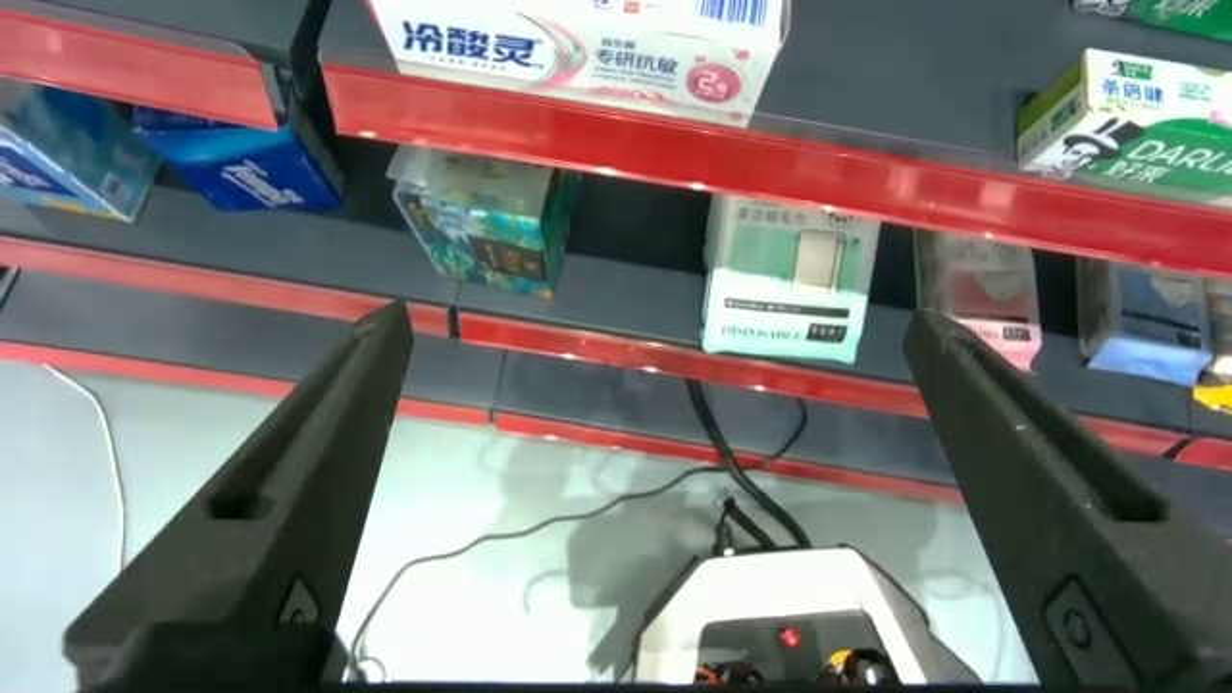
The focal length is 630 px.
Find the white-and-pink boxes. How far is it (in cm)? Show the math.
Location: (580, 49)
Edges: (395, 64), (772, 64)
Span in pixels = 772 - 395 = 377 px
Actual span ≈ 19.0 cm
Depth = focal length × actual span / span in pixels = 630 × 19.0 / 377 = 31.8 cm
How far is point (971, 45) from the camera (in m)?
0.36
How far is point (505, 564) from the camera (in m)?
1.15
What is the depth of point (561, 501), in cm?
116.8
